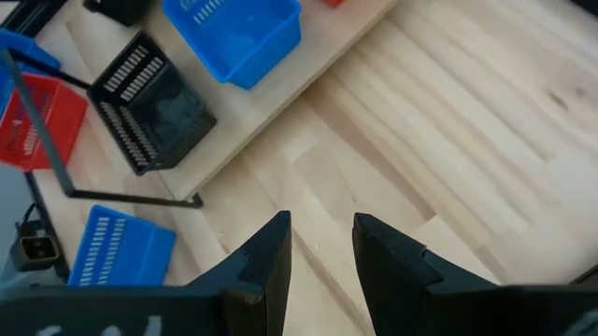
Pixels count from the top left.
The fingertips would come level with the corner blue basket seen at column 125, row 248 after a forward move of 27 cm.
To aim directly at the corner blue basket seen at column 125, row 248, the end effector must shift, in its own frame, down.
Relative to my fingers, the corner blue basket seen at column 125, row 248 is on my left.
